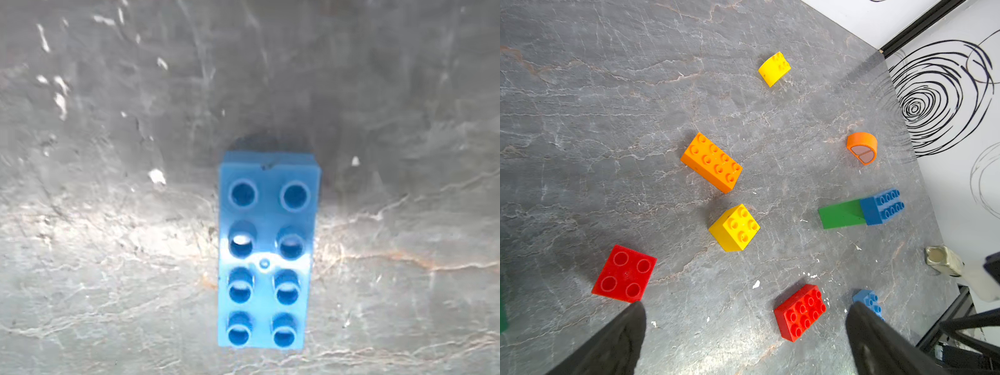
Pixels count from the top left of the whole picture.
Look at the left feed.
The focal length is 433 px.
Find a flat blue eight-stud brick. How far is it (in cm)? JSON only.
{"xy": [266, 250], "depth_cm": 14.3}
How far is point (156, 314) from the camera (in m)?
0.177
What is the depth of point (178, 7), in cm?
13.5
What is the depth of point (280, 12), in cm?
13.5
